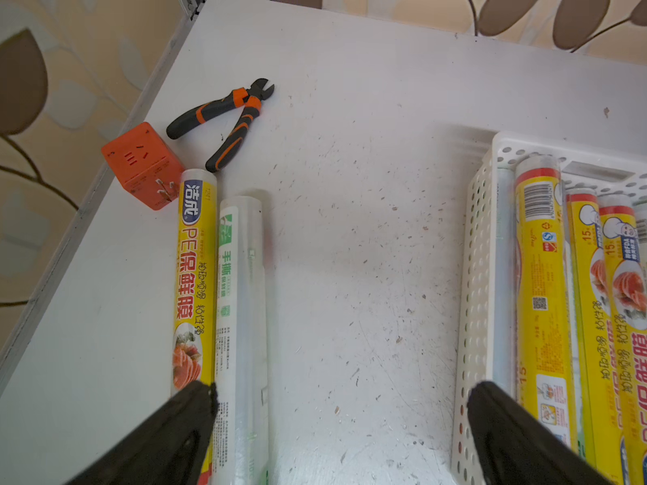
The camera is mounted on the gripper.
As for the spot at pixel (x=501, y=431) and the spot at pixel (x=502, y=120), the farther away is the spot at pixel (x=502, y=120).
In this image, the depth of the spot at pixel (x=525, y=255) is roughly 24.9 cm.
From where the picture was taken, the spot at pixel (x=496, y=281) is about 26.3 cm away.
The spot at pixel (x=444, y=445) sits 26.4 cm from the camera.
